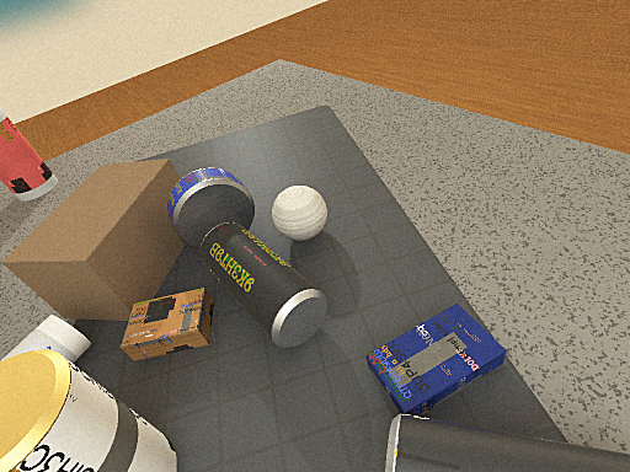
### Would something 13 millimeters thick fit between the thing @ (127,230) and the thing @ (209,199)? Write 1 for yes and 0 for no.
0

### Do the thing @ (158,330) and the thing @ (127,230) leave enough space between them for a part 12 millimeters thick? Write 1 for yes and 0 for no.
0

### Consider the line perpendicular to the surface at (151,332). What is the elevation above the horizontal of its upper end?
roughly 89°

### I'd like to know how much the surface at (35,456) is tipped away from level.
roughly 89°

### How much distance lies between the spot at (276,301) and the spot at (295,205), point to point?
roughly 113 millimeters

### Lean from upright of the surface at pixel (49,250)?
roughly 90°

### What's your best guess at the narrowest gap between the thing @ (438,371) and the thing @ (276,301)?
roughly 50 millimeters

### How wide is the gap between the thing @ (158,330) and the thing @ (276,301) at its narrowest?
roughly 14 millimeters

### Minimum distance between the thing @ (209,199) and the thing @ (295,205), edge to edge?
roughly 24 millimeters

